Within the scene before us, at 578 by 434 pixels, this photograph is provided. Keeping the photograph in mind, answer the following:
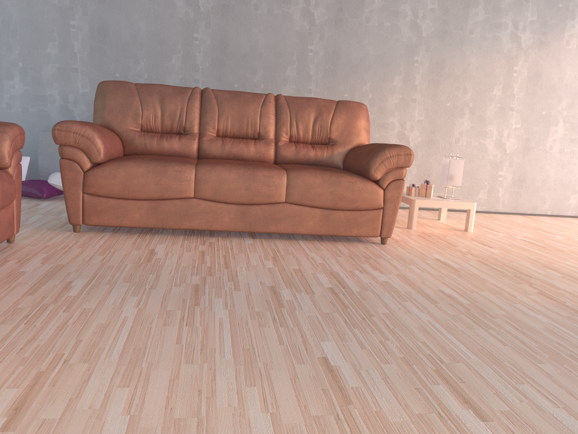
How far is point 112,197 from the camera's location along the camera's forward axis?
116 inches

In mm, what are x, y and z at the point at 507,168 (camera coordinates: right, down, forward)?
(2264, -501, 5194)

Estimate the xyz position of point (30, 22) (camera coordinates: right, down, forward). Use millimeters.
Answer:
(-2210, -1659, 4284)

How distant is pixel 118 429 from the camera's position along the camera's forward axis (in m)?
1.12

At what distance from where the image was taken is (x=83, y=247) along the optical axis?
265 cm

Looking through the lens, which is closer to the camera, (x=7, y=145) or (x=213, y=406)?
(x=213, y=406)

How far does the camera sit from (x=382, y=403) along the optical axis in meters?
1.31

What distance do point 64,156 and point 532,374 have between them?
8.44 feet

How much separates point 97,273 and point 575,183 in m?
5.04

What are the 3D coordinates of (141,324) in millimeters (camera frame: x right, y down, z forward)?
(-504, 365, 1709)

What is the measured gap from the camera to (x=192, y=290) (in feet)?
6.87

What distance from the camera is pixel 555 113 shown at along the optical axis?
517cm

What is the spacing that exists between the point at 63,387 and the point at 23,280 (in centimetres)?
96

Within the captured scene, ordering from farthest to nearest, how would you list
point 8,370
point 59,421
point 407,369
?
1. point 407,369
2. point 8,370
3. point 59,421

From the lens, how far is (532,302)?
89.8 inches

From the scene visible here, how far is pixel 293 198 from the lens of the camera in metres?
3.11

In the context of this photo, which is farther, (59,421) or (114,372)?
(114,372)

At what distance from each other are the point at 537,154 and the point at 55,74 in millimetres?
4753

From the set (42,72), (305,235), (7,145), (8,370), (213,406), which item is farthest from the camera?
(42,72)

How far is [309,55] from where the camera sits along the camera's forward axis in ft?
15.4

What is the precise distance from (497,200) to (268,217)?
3.14 m

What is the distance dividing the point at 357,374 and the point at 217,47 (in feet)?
12.4

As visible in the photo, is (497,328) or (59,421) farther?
(497,328)
